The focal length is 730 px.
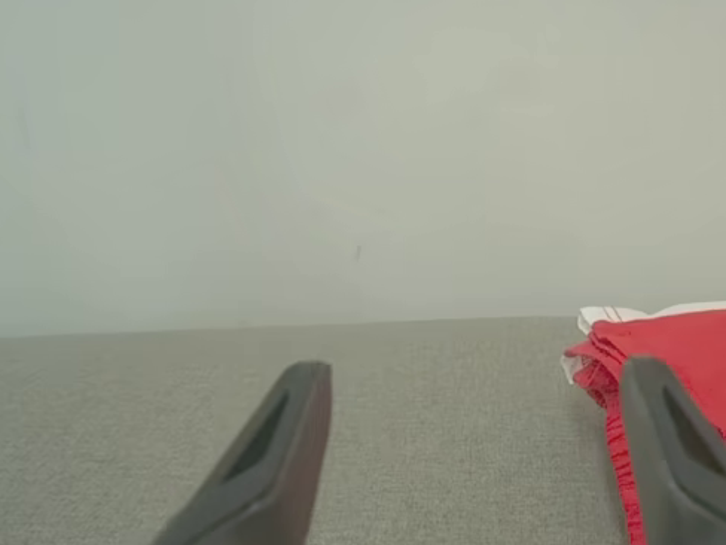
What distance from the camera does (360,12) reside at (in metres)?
0.59

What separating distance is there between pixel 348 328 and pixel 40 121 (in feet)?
1.12

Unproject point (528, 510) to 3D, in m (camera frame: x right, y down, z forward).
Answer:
(0.071, 0.103, 0.302)

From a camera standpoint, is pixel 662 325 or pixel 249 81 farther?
pixel 249 81

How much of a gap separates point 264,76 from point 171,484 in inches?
14.54

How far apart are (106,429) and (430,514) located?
0.19 metres

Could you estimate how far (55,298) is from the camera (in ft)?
2.40

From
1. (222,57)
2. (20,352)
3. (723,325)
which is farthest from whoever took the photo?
(222,57)

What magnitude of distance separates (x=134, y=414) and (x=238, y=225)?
0.28 meters

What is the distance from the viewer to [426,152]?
24.34 inches

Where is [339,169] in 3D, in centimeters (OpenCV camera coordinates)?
(-1.7, -8.5, 63.8)

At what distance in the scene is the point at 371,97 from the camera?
2.009 ft

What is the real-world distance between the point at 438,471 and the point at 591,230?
0.34 m

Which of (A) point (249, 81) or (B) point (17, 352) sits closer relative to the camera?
(B) point (17, 352)

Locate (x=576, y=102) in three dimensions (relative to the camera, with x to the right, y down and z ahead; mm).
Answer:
(169, -135, 578)

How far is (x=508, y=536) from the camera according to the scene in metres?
0.29

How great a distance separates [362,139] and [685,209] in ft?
0.90

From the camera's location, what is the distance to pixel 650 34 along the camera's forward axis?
55.0 centimetres

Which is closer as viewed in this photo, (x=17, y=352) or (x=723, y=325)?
(x=723, y=325)

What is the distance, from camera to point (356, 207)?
0.65m

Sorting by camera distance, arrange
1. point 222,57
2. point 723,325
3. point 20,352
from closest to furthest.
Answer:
1. point 723,325
2. point 20,352
3. point 222,57

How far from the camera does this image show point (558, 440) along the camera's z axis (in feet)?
1.13

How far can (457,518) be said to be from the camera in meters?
0.30
